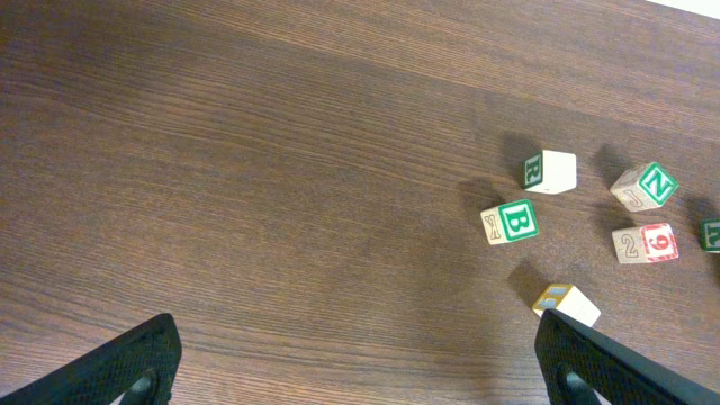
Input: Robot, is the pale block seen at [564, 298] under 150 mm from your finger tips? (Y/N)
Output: N.
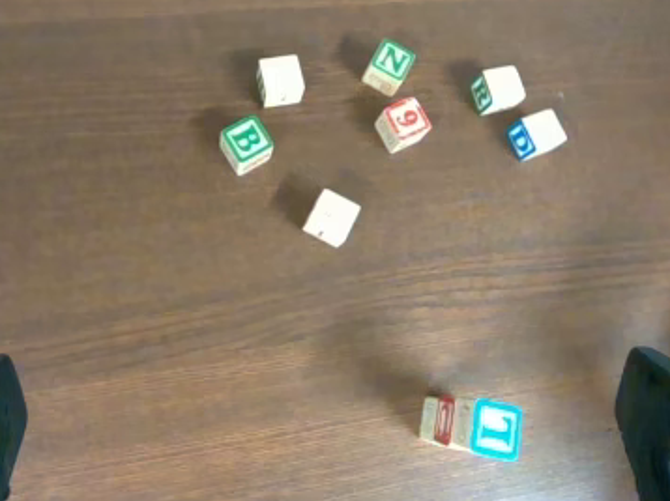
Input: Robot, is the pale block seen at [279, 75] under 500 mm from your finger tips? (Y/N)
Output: Y.
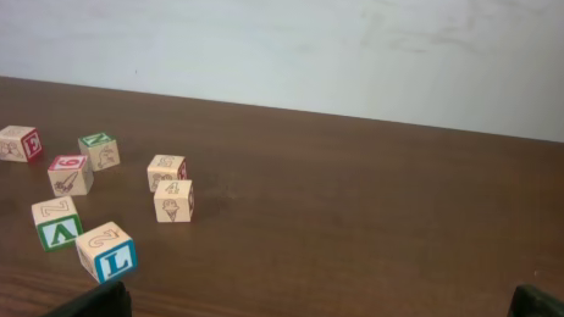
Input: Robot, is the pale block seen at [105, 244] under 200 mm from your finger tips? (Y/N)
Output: N.
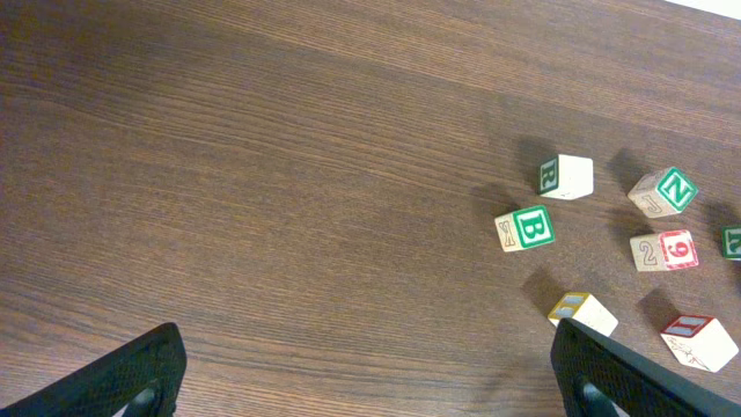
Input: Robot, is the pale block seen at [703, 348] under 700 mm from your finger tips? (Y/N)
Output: Y.
